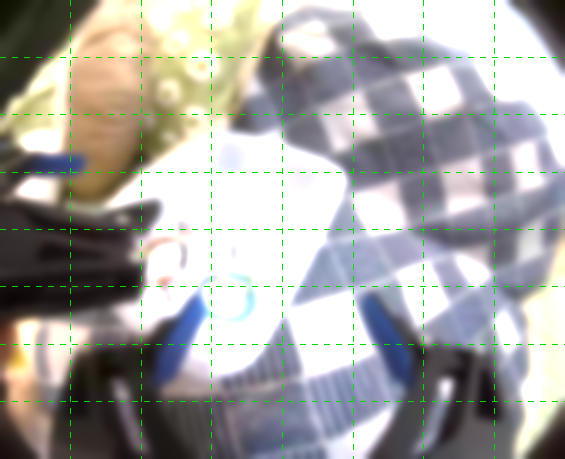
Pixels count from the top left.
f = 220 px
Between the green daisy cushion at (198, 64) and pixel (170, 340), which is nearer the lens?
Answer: pixel (170, 340)
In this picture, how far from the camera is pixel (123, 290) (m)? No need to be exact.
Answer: 0.06 meters
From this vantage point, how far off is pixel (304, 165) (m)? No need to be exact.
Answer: 0.29 meters
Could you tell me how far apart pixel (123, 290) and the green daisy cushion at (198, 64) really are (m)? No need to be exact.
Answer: 0.30 meters
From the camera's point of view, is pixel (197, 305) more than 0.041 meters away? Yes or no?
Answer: yes
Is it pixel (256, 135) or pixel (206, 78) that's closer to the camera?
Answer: pixel (206, 78)
